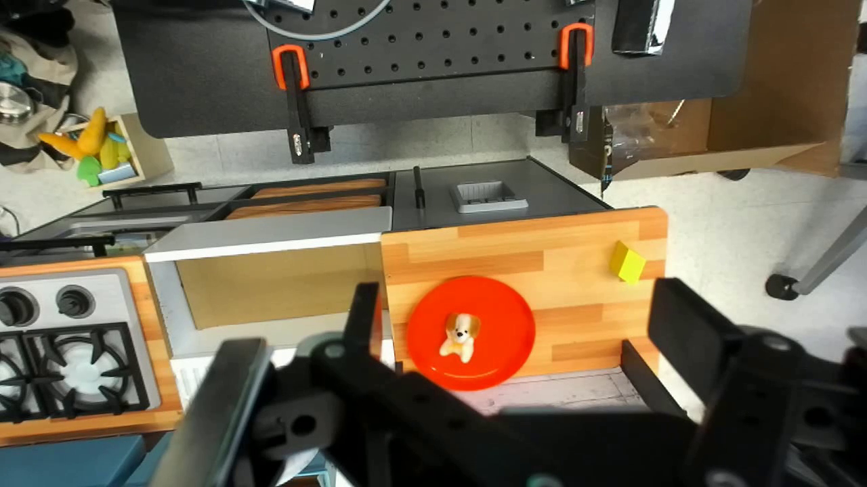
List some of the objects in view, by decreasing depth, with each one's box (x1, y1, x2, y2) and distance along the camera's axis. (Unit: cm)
- wooden bin: [62, 113, 173, 191], 110.2 cm
- cardboard box: [613, 0, 861, 179], 87.5 cm
- red plate: [407, 277, 535, 390], 69.9 cm
- toy gas stove: [0, 269, 161, 423], 68.2 cm
- toy dog: [440, 313, 480, 363], 66.9 cm
- yellow block: [610, 241, 646, 284], 64.9 cm

